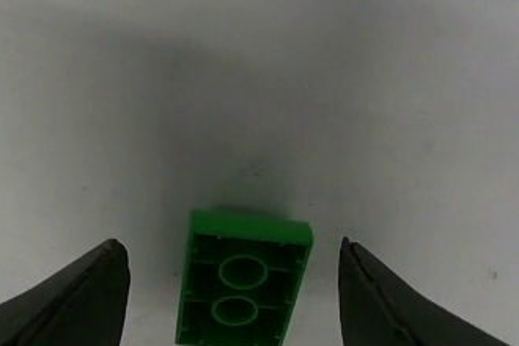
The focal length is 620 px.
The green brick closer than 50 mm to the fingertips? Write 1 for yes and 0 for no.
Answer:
1
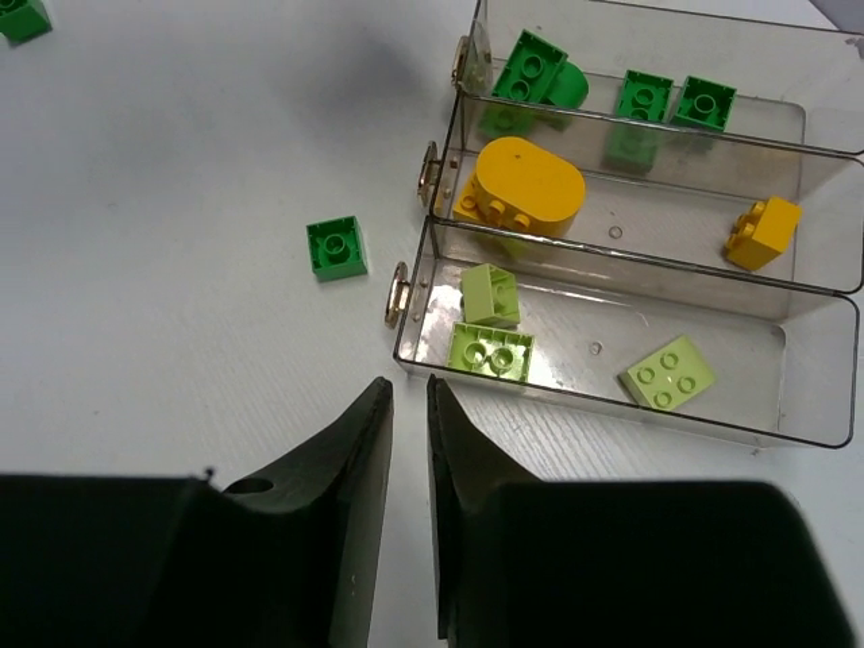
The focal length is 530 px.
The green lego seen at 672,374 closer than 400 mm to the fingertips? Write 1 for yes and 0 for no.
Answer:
1
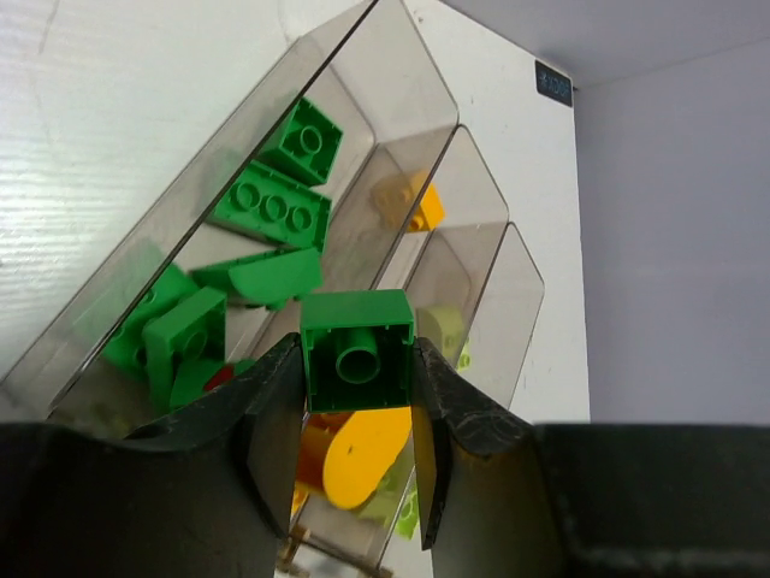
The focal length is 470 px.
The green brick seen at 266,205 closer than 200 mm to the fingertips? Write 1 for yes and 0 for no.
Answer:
1
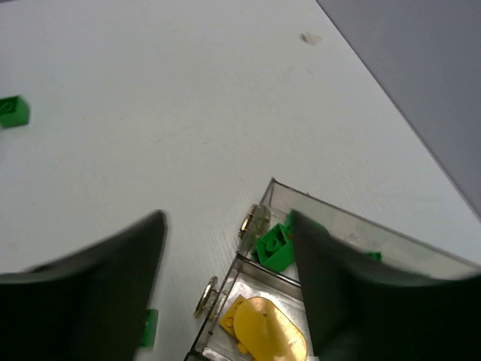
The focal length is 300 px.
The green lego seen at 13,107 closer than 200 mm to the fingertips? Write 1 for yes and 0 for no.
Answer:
0
